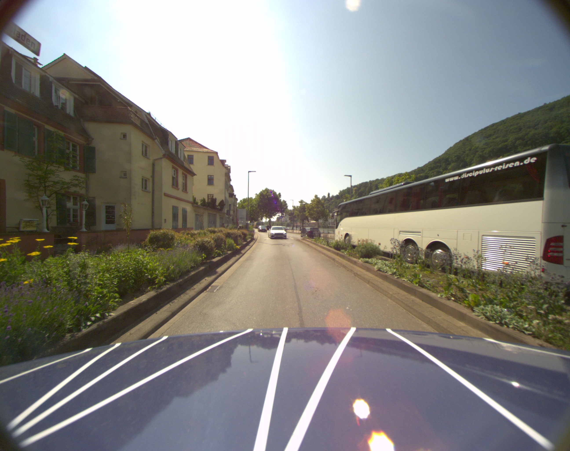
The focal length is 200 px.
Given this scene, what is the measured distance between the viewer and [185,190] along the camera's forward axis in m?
20.8

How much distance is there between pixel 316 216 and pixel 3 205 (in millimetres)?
37262

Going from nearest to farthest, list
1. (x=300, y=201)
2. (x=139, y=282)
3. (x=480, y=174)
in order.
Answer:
(x=139, y=282)
(x=480, y=174)
(x=300, y=201)

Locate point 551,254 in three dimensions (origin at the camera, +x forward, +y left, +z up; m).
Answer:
(4.07, -5.41, -0.53)

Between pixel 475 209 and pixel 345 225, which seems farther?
pixel 345 225

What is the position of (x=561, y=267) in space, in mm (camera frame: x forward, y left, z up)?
(3961, -5460, -787)

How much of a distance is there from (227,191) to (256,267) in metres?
37.1

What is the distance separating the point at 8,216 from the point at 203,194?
2767cm

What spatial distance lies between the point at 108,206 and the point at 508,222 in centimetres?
1899

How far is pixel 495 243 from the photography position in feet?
16.7

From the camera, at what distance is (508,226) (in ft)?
15.7

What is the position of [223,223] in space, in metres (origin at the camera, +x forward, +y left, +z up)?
(36.13, 11.23, 0.80)

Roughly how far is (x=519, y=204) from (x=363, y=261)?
4285 mm

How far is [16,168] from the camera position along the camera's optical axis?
9.29 m

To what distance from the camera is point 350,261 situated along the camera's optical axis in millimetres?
7478

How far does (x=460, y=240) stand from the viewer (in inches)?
236

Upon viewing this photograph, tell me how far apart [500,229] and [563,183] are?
1361 millimetres

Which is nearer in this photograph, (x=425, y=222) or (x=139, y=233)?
(x=425, y=222)

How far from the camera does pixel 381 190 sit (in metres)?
19.0

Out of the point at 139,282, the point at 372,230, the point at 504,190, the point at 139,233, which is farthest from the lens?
the point at 139,233

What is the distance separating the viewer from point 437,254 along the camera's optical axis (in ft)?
22.4

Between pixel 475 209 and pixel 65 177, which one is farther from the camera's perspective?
pixel 65 177

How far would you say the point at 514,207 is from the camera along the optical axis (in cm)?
485
